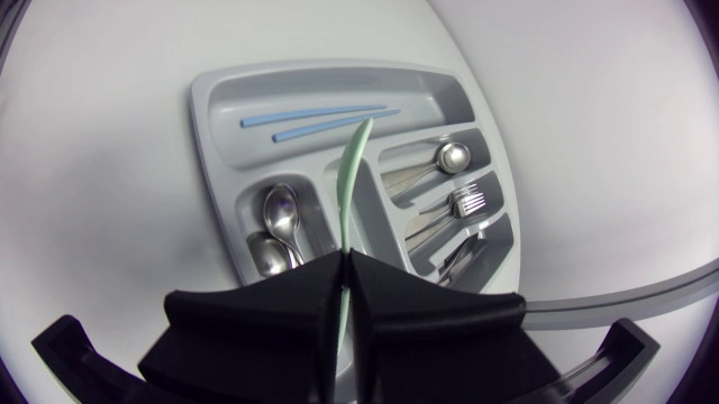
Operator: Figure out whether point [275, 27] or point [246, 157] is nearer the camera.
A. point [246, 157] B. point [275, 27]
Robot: A
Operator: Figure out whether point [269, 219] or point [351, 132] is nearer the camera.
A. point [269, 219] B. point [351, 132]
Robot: A
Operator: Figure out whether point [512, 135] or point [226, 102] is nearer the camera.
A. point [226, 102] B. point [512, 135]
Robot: A
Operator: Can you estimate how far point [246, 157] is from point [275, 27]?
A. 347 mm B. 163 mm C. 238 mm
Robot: B
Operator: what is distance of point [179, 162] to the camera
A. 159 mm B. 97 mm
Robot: A
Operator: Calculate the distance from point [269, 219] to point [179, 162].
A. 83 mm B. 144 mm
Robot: A
